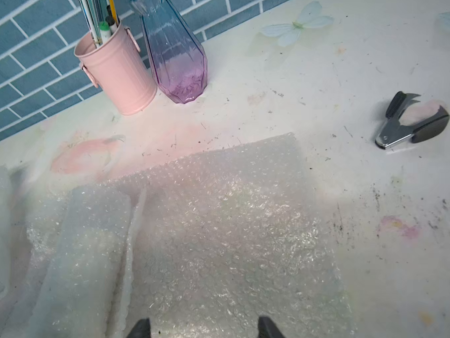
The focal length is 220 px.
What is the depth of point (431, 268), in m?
0.18
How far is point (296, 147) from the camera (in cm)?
27.6
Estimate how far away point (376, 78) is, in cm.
28.3
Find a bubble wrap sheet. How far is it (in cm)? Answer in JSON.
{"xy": [233, 260], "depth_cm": 23.8}
